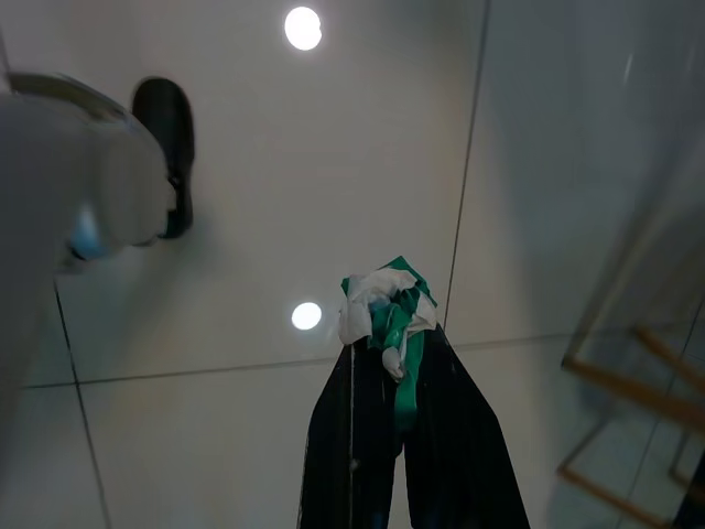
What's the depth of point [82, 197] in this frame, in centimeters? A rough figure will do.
21
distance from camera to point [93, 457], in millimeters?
637
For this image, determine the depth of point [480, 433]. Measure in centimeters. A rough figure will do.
7
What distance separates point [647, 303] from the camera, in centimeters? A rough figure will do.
82
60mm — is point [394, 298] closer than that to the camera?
No
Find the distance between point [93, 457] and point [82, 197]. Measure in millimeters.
586
